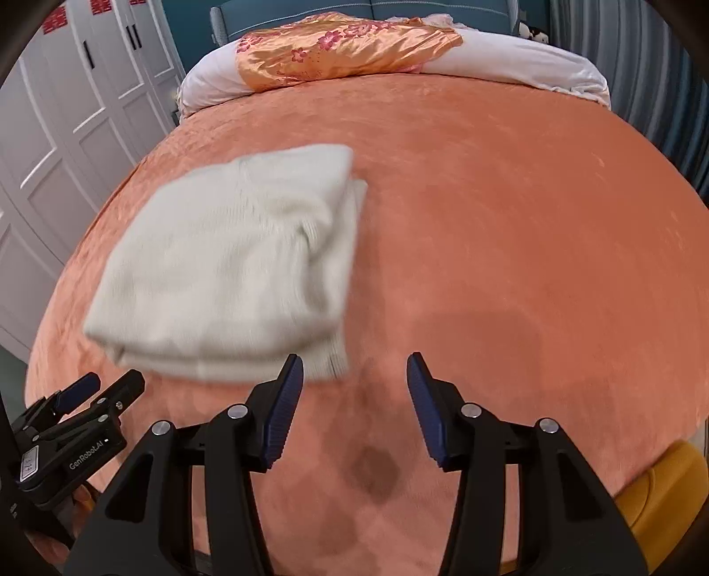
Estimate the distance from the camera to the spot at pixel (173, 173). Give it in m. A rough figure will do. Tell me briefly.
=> Around 0.44m.
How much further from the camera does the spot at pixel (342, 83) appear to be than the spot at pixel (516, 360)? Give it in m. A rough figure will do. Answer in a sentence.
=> The spot at pixel (342, 83) is farther by 0.47m.
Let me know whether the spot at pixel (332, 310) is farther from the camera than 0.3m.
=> nope
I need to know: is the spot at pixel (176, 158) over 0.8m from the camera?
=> nope
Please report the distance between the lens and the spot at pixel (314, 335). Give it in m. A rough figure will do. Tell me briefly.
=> Roughly 0.15m from the viewpoint.
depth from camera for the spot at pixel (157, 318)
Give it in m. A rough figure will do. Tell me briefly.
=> 0.17m.
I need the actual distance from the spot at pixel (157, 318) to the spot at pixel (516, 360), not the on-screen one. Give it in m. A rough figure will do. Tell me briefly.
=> roughly 0.27m
